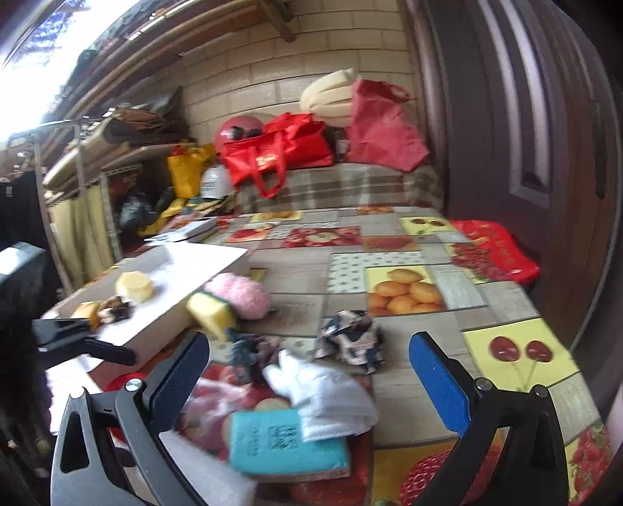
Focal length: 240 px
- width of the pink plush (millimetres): 36
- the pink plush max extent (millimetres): 73
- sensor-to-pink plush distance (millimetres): 255
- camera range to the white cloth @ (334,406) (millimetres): 114
